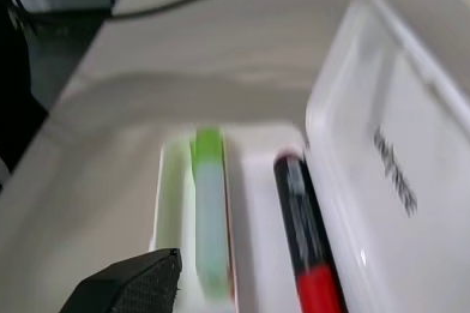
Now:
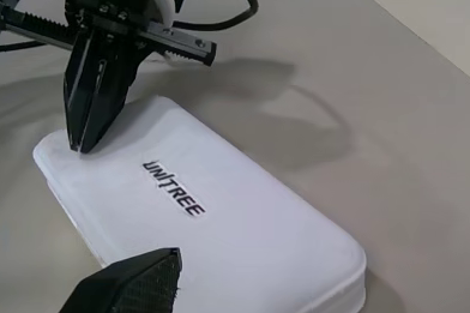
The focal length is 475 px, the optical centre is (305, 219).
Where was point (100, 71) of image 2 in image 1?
moved
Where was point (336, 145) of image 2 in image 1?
hidden
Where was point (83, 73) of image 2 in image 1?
moved
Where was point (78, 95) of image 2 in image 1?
moved
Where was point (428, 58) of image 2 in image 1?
out of view
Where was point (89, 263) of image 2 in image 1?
hidden
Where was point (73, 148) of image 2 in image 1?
moved
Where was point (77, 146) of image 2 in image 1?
moved
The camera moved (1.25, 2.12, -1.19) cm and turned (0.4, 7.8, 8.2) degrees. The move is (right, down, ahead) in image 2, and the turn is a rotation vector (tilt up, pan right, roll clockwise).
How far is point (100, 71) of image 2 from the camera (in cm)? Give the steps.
Same point in image 1: it moved, so can't triangulate
Depth by eye ≈ 25.9 cm
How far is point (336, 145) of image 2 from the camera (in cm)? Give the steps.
Same point in image 1: hidden, so can't triangulate
Depth by eye ≈ 30.5 cm
